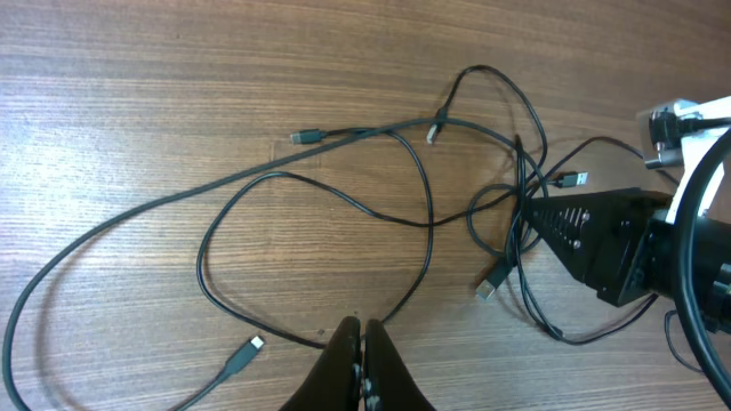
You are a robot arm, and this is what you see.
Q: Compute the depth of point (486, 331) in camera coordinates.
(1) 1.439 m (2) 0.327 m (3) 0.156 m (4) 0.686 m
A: 2
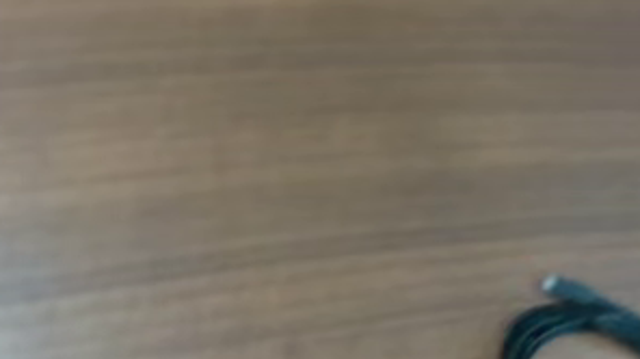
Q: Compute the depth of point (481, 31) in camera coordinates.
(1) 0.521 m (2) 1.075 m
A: 1
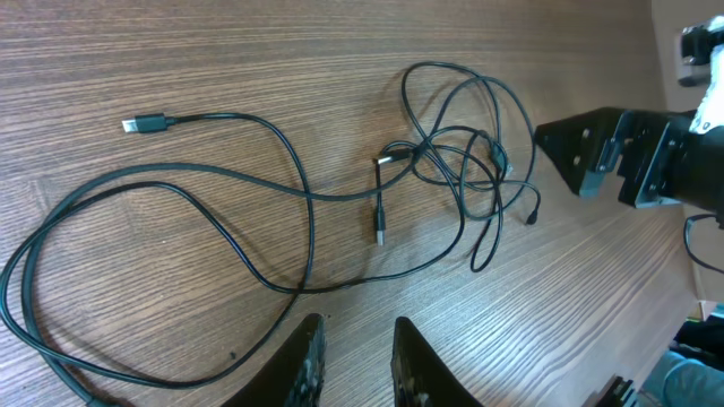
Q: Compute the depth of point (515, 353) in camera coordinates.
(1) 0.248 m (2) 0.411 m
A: 2
